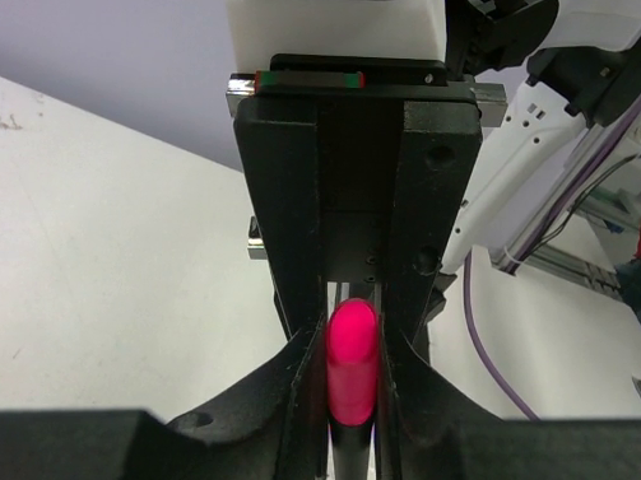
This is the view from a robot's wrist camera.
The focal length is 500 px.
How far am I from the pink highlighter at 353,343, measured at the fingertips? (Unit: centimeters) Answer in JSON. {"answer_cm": 0.3}
